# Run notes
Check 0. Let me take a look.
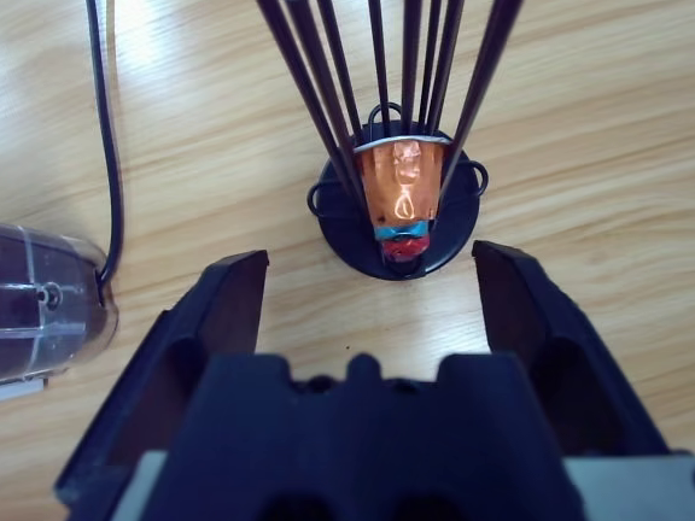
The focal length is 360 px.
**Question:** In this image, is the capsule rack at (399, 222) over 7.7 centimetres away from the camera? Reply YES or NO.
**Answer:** YES.

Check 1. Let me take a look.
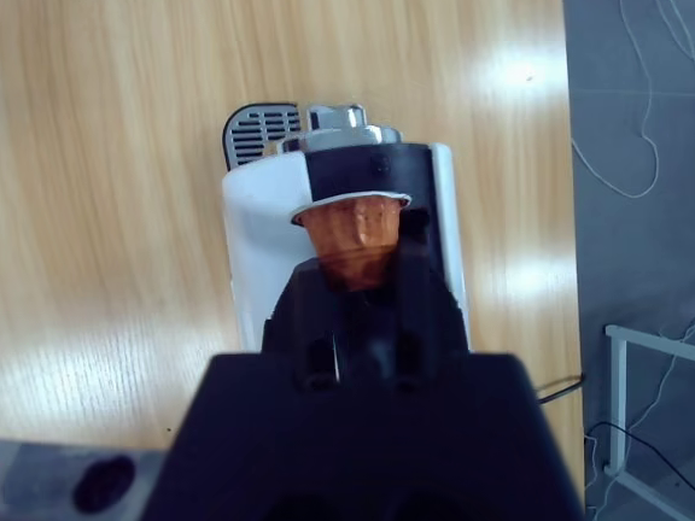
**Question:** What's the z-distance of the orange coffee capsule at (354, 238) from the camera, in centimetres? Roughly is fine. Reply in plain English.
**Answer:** About 11 centimetres from the camera.

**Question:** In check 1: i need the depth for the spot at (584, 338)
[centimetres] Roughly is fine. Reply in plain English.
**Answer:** Maybe 152 centimetres.

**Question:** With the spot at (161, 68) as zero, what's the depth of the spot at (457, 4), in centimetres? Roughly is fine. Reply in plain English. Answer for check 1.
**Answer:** Around 8 centimetres deeper.

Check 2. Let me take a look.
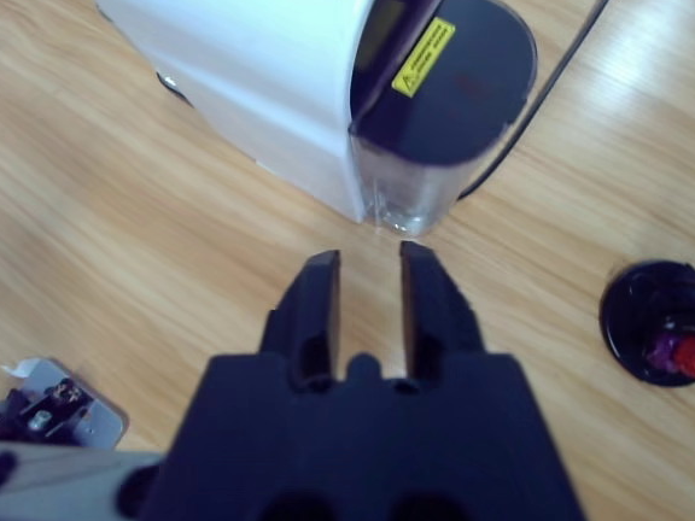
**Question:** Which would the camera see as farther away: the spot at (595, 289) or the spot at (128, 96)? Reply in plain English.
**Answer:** The spot at (128, 96) is the farther one.

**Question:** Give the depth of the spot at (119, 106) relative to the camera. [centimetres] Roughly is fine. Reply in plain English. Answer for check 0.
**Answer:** It's 29 centimetres away.

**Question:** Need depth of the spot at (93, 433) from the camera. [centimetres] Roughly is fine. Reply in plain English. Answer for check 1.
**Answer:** I'd estimate 29 centimetres.

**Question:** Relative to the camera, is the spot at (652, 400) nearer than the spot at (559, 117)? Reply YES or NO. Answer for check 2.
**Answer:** YES.

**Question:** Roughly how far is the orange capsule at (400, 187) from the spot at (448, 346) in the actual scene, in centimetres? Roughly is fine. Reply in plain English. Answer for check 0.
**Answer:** Best guess: 14 centimetres.

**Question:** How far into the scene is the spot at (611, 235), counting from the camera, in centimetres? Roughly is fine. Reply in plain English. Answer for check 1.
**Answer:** 153 centimetres, roughly.

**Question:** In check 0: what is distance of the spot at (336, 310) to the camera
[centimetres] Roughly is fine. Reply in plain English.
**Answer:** Somewhere near 25 centimetres.

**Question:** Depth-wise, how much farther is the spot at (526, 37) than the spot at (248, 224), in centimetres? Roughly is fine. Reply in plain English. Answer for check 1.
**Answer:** The gap is 27 centimetres.

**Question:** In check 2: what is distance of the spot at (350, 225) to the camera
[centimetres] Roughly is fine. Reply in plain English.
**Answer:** Estimated at 35 centimetres.

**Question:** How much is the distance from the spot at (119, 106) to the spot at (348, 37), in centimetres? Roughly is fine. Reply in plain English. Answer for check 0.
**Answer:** The distance is about 19 centimetres.

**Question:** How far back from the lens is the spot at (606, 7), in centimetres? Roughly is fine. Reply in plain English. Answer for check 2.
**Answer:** It's roughly 36 centimetres from the lens.

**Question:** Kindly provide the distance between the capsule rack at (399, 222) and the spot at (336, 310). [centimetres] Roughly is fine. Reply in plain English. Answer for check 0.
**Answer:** Around 12 centimetres, point to point.

